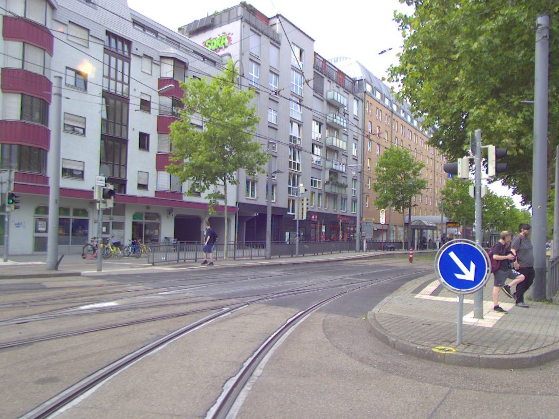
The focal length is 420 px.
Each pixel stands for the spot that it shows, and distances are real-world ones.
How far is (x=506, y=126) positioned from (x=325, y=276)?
7171 millimetres

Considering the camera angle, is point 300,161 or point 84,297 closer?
point 84,297

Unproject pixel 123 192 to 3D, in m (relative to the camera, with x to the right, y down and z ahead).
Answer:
(-10.57, -1.09, 28.09)

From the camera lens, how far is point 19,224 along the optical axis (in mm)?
23570

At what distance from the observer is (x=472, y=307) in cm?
803

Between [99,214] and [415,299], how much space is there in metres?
23.6

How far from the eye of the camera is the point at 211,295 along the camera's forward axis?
31.3ft

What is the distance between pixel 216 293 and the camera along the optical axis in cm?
1004

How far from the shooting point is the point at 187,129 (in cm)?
1953

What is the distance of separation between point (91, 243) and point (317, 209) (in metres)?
30.3

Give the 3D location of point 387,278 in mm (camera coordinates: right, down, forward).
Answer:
(3868, 2370, 15023)

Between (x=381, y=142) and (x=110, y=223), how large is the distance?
51.5 metres

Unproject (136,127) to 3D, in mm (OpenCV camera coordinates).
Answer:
(-10356, -5668, 30237)

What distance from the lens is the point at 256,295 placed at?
9.83m

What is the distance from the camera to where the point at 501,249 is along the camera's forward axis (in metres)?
8.87

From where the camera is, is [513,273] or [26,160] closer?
[513,273]

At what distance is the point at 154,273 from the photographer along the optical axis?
1425 centimetres

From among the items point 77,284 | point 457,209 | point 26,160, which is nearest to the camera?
point 77,284

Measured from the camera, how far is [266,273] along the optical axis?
15543 mm

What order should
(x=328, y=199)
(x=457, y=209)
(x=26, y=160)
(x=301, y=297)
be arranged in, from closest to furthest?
1. (x=301, y=297)
2. (x=26, y=160)
3. (x=328, y=199)
4. (x=457, y=209)

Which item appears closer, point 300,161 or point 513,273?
point 513,273

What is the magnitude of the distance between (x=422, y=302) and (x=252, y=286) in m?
4.42

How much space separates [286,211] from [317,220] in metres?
3.63
